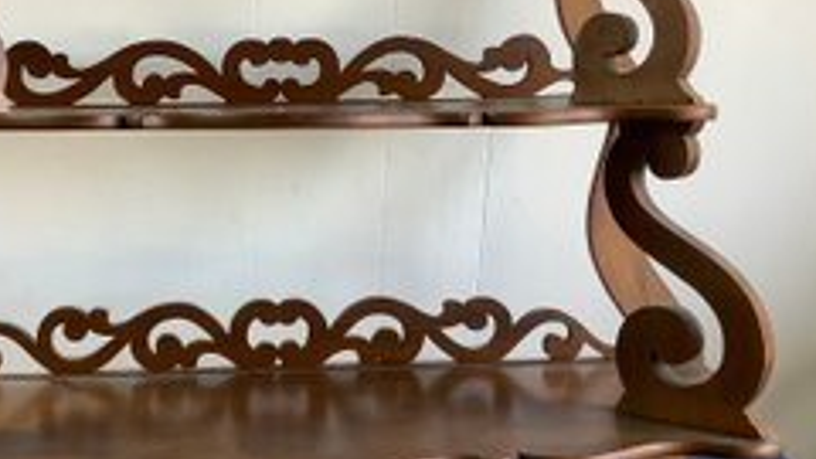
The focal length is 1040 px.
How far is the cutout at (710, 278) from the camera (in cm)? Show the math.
Edge pixels: (681, 124), (701, 431)
True span ≈ 23.6 cm
Span in the image = √((701 - 681)² + (431 - 124)²) = 308 px
Distance from the camera = focal length × true span / span in the image = 1040 × 23.6 / 308 = 79.7 cm
